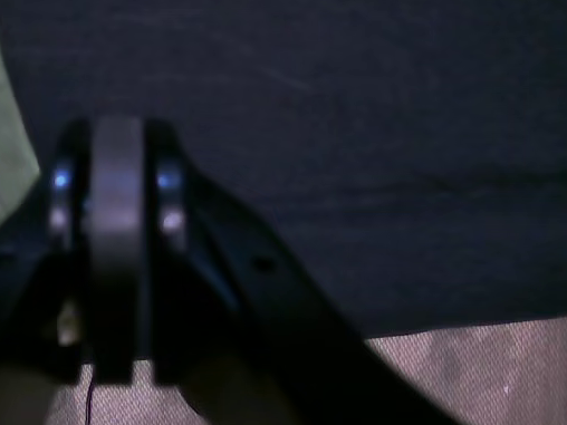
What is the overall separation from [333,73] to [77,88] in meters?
0.09

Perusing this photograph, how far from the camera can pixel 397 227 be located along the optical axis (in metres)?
0.24

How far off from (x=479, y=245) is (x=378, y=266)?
38 millimetres

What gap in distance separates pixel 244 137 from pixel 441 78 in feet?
0.24

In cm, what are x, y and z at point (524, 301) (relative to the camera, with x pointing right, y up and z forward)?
(8.8, -3.4, 26.1)

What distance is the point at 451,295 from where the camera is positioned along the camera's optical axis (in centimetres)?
25.4

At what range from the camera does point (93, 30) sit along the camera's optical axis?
0.676 ft

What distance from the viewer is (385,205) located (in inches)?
9.53

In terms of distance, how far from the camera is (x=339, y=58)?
231 millimetres

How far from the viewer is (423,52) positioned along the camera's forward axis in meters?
0.24

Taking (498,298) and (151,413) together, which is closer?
(498,298)

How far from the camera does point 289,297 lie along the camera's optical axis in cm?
7.8

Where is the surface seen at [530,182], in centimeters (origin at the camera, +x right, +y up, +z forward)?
(8.8, 1.1, 25.5)

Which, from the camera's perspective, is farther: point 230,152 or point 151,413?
point 151,413

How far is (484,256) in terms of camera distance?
0.26 metres

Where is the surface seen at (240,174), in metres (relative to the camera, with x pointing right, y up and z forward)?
(-0.016, 0.014, 0.227)

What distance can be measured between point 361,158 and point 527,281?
80mm

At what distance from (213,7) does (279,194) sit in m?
0.07

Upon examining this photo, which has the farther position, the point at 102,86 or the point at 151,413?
the point at 151,413

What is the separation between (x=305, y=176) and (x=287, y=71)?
38 millimetres

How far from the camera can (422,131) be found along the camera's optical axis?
242mm
